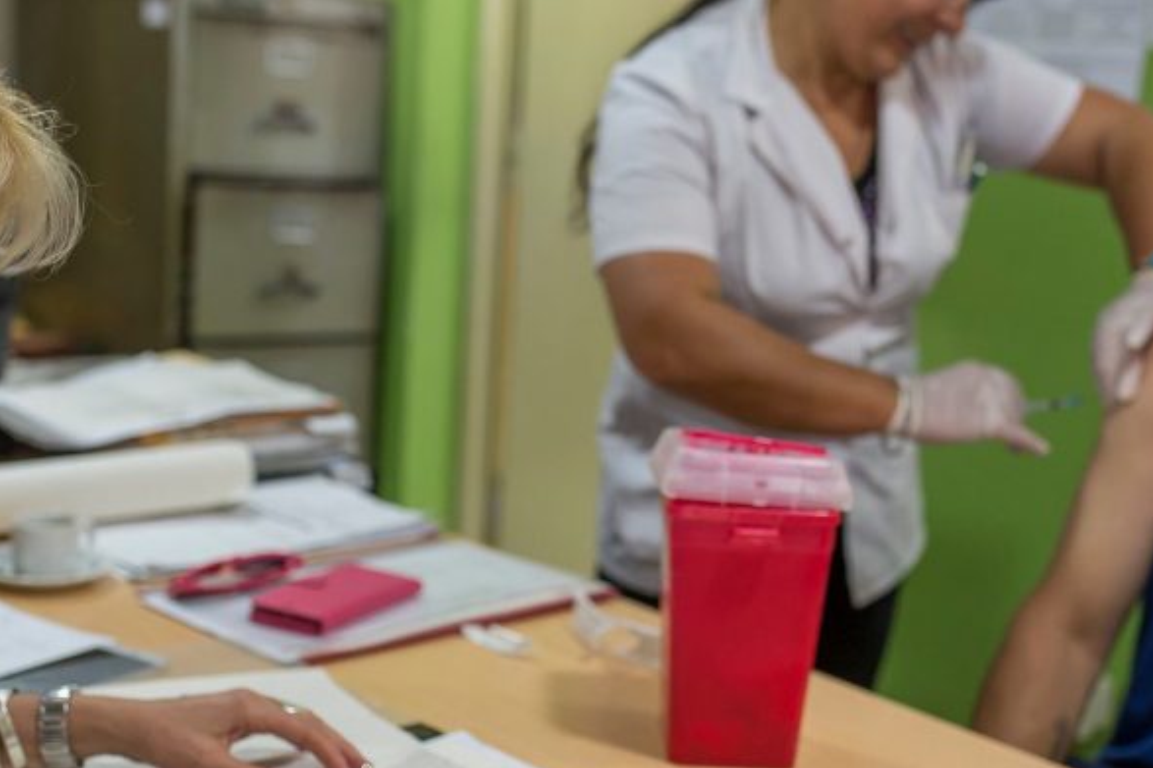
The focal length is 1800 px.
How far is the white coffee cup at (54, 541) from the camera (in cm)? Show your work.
Edge pixels: (10, 545), (94, 545)
True size: about 8.6 cm
Size in the image = 94 - 10 = 84 px
Depth = focal length * true size / size in the image = 1800 * 8.6 / 84 = 184.3 cm
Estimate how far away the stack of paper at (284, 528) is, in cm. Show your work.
Edge pixels: (95, 549), (418, 511)
True size: about 37.9 cm
Size in the image = sqrt((418 - 95)^2 + (549 - 511)^2) = 325 px
Depth = focal length * true size / size in the image = 1800 * 37.9 / 325 = 209.9 cm
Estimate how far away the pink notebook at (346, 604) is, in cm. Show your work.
Edge pixels: (257, 623), (408, 575)
True size: about 15.6 cm
Size in the image = sqrt((408 - 257)^2 + (623 - 575)^2) = 158 px
Depth = focal length * true size / size in the image = 1800 * 15.6 / 158 = 177.7 cm
